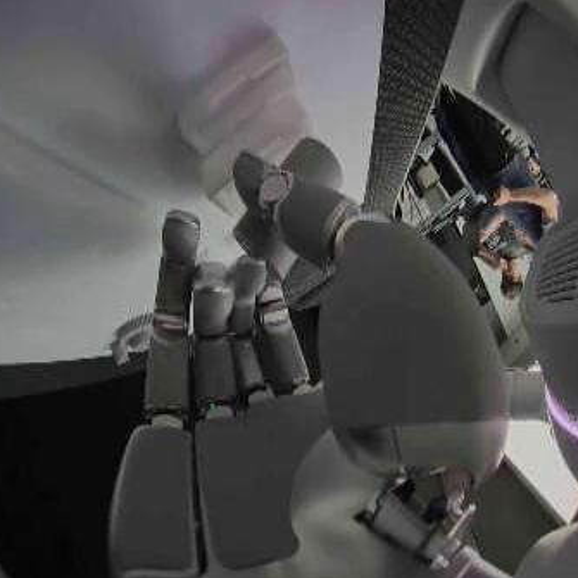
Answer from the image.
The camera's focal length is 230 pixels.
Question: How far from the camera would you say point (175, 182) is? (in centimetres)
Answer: Approximately 12.2 centimetres.

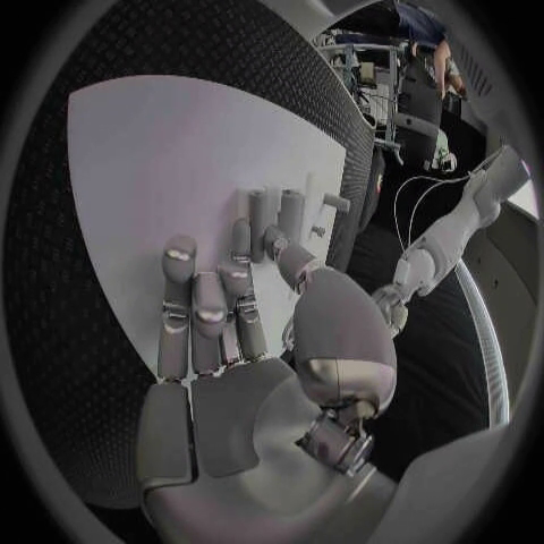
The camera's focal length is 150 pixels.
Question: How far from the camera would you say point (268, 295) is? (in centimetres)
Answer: Approximately 21.3 centimetres.

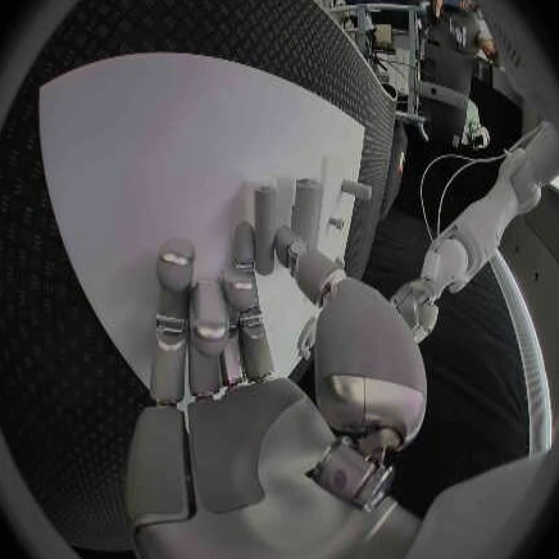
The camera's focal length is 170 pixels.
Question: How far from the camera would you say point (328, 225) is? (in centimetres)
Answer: Approximately 23.5 centimetres.

